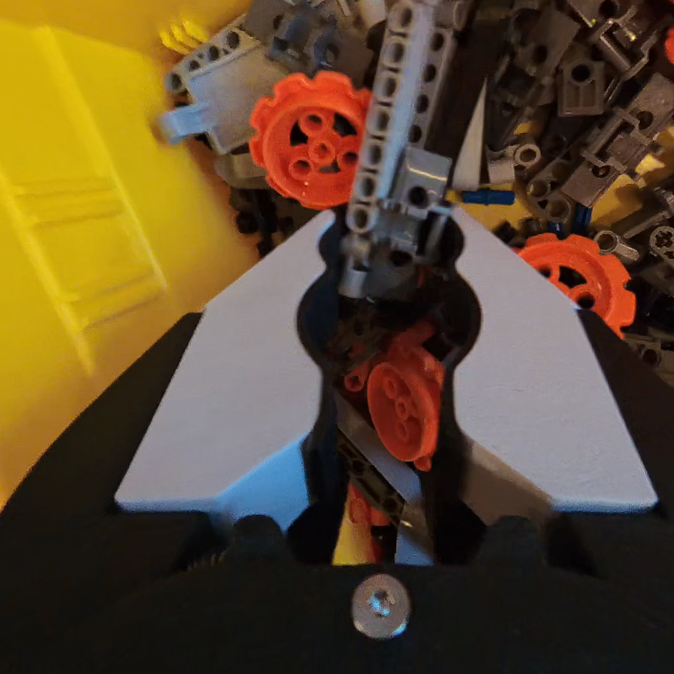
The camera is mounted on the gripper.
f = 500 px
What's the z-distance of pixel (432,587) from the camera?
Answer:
2.2 inches
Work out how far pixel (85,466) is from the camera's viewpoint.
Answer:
3.0 inches
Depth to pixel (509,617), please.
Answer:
2.1 inches
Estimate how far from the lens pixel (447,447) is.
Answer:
3.0 inches
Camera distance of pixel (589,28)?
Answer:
4.4 inches
